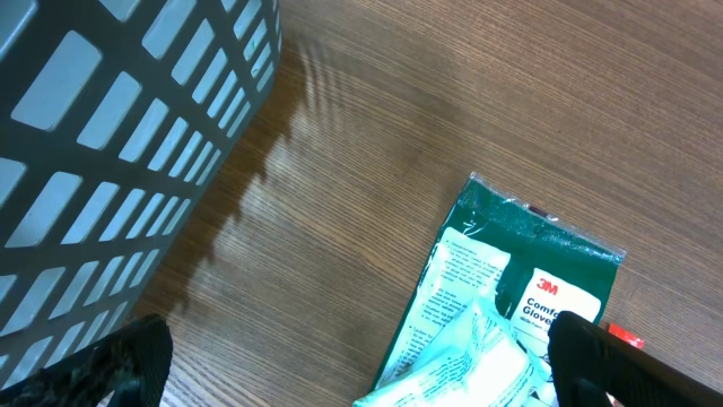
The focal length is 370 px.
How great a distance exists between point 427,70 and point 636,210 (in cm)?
20.5

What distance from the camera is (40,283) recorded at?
0.132 metres

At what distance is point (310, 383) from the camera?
0.268 metres

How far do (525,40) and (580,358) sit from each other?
0.302 meters

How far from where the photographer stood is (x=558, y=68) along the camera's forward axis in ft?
1.007

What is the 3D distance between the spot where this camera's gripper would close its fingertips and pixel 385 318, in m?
0.188

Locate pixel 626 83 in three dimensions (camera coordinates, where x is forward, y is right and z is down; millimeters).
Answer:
(308, 223, -103)

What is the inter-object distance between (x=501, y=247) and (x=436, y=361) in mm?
97

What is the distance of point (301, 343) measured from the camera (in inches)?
10.68

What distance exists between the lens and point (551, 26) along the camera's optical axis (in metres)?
0.311

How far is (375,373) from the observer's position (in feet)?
0.888

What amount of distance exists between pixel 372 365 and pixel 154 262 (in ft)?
0.549

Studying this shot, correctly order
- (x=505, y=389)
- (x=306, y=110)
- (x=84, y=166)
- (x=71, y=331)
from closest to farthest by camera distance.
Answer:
(x=84, y=166), (x=71, y=331), (x=505, y=389), (x=306, y=110)

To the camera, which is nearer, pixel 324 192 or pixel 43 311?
pixel 43 311

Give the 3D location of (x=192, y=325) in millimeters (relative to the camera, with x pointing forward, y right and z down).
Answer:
(270, -126, 89)

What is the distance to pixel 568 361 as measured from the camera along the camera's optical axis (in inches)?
3.26

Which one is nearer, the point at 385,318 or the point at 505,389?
the point at 505,389

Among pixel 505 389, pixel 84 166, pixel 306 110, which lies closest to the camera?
pixel 84 166

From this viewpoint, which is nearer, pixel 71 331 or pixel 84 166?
pixel 84 166

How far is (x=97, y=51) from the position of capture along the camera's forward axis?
102mm

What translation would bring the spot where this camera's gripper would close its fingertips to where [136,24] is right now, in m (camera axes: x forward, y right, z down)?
(0.015, -0.068, -0.088)

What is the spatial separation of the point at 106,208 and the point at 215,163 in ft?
0.311

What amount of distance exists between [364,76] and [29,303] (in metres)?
0.250

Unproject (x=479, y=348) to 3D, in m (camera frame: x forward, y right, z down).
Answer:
(0.231, 0.074, 0.092)

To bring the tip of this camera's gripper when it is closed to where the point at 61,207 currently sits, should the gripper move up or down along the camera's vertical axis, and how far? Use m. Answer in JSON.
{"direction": "up", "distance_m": 0.033}

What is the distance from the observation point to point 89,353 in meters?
0.067

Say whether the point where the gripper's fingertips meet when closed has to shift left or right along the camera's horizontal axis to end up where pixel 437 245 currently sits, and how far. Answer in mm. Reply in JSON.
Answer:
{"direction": "right", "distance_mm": 57}
